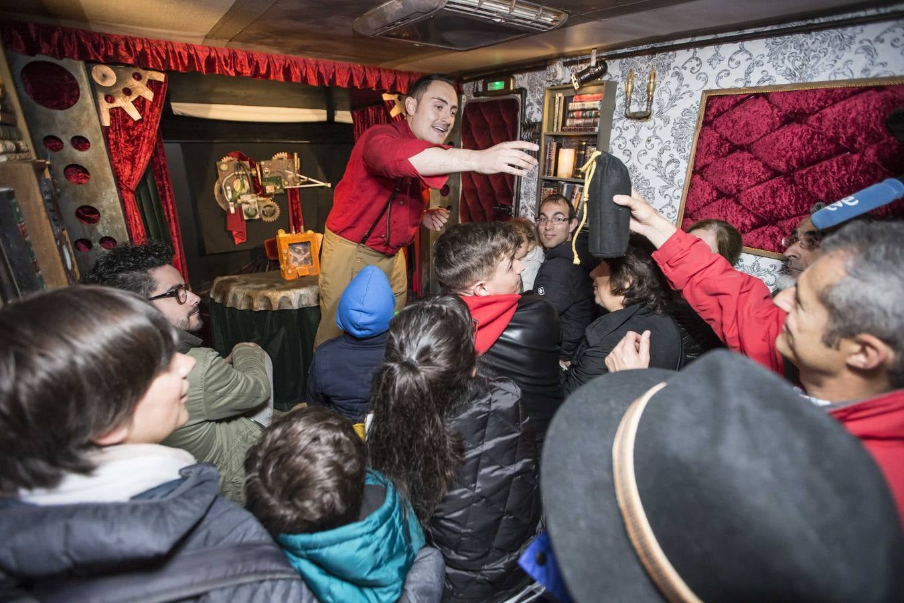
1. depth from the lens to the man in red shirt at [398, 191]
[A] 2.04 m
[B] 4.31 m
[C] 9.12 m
[A] 2.04 m
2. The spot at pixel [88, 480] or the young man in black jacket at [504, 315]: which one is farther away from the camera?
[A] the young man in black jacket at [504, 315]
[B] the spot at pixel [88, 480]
[A] the young man in black jacket at [504, 315]
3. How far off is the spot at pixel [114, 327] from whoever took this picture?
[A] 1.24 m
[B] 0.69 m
[B] 0.69 m
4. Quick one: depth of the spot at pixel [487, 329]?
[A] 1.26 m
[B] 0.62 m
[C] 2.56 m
[A] 1.26 m
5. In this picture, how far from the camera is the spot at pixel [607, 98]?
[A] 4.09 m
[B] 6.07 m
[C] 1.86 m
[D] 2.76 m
[D] 2.76 m
